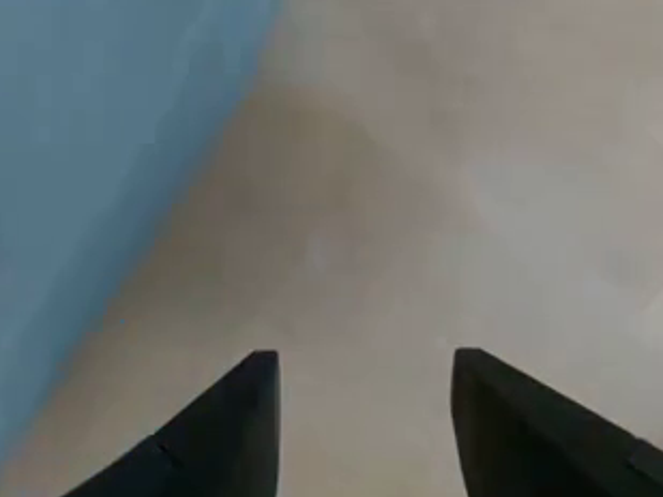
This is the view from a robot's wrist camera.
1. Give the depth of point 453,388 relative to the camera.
Approximately 0.10 meters
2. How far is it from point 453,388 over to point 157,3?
Approximately 0.08 meters
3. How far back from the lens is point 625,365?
Approximately 0.16 meters
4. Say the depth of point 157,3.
Approximately 0.11 meters
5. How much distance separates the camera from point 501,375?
Approximately 0.09 meters
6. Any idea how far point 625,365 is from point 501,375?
Approximately 0.08 meters
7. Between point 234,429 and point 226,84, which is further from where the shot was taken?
Point 226,84
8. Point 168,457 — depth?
Approximately 0.07 meters
